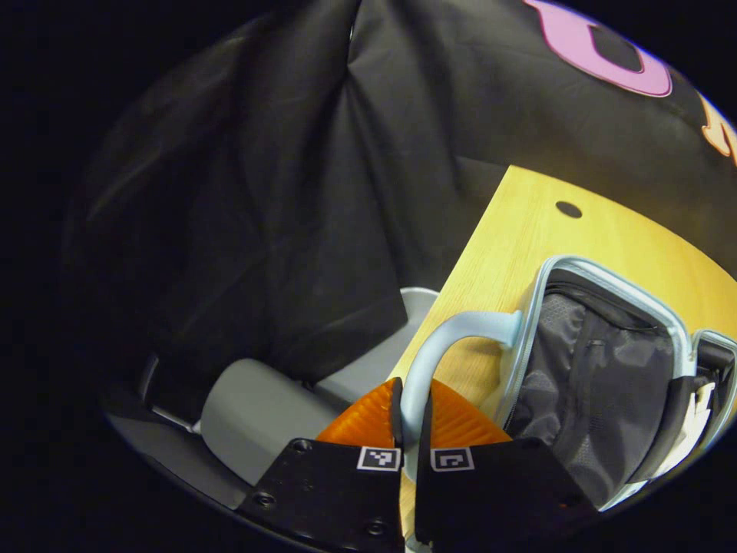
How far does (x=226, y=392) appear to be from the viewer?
1.504 feet

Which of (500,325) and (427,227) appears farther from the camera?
(427,227)

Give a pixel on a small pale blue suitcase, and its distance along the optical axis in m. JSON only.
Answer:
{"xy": [618, 283], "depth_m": 0.155}

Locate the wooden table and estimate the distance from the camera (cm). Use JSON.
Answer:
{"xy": [533, 230], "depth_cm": 31.7}

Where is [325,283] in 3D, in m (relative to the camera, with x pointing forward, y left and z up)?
(0.712, 0.126, -0.021)

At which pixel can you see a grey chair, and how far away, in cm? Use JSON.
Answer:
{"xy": [256, 406], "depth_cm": 42.8}

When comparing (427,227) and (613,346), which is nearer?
(613,346)

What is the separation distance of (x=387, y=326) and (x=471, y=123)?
0.833m

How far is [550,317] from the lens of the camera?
0.184m

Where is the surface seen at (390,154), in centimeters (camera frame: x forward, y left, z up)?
(58.7, -4.4, 37.1)

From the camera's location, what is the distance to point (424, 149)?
0.546 meters

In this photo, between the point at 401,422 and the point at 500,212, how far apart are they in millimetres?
391

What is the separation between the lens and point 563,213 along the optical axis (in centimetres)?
33.3

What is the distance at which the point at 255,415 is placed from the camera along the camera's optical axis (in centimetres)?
41.5

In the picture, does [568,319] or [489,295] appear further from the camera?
[489,295]

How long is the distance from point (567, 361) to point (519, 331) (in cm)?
8.1

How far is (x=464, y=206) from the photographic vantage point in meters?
0.647

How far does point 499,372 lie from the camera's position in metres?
0.176

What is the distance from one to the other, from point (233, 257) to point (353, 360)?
66.5 centimetres

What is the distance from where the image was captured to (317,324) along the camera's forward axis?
0.761 metres
